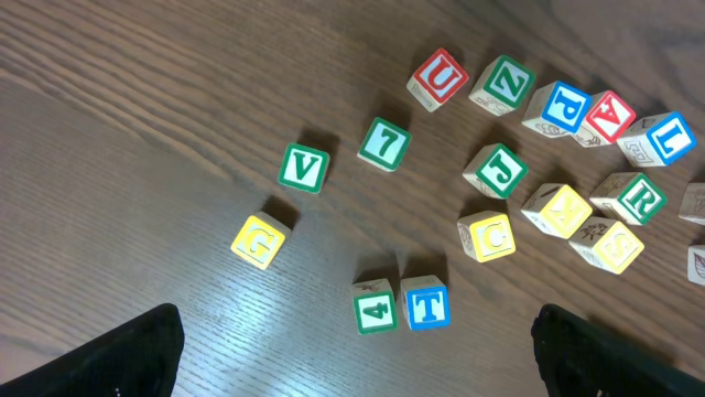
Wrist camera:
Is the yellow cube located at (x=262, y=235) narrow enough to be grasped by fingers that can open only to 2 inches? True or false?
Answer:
true
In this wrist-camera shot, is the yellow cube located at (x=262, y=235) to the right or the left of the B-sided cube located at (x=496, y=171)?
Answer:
left
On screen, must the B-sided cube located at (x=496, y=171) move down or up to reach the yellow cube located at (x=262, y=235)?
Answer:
down
